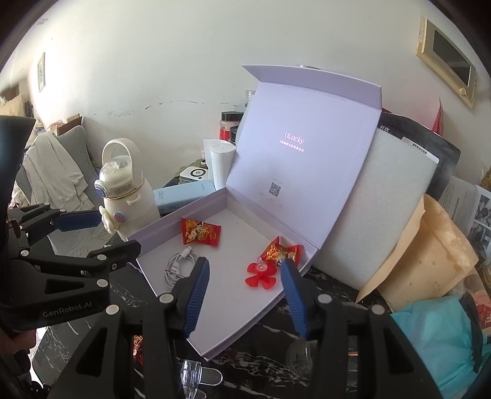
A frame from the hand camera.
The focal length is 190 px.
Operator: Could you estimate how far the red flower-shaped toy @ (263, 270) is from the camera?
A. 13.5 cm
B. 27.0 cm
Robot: B
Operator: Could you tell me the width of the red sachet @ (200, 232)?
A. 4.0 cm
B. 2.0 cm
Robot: A
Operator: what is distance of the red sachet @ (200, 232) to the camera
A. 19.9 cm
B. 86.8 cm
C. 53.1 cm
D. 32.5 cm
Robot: D
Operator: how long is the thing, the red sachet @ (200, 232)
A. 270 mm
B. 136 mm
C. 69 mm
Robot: C
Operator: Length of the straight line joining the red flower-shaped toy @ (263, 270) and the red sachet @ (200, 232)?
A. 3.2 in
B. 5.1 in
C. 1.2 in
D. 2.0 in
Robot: B
